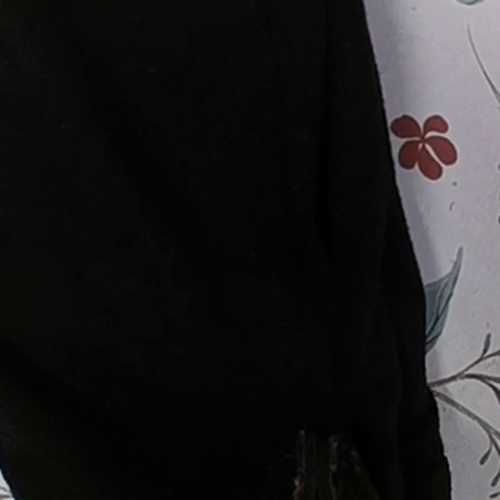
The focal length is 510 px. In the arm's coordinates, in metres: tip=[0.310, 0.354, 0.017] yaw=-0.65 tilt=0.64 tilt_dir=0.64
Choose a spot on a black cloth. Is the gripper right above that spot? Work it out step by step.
Black cloth: at (168, 264)
Spot straight below the gripper: (307, 436)
Gap right in the image ~ -0.028 m
Gap up in the image ~ 0.037 m
Image right, in the arm's axes = (cos(yaw), sin(yaw)) = (cos(-0.65), sin(-0.65)) = (0.796, -0.605)
Image up, in the arm's axes = (-sin(yaw), cos(yaw)) = (0.605, 0.796)
Move = gap right * image right + gap up * image up = -0.028 * (0.796, -0.605) + 0.037 * (0.605, 0.796) = (0.000, 0.046) m
Goal = tip + move = (0.310, 0.354) + (0.000, 0.046) = (0.310, 0.400) m
Length of the move = sqrt(0.000**2 + 0.046**2) = 0.046 m
Lined up (within 0.02 m)? 0.046 >= 0.02, so no
